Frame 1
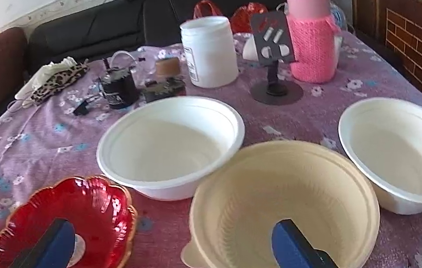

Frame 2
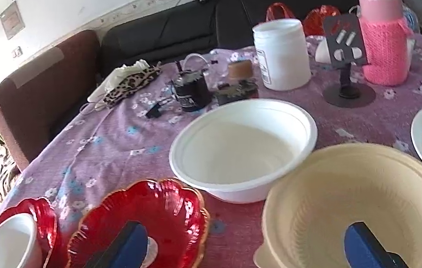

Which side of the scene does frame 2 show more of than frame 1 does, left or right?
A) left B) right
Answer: A
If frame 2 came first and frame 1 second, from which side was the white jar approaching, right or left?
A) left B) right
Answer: B
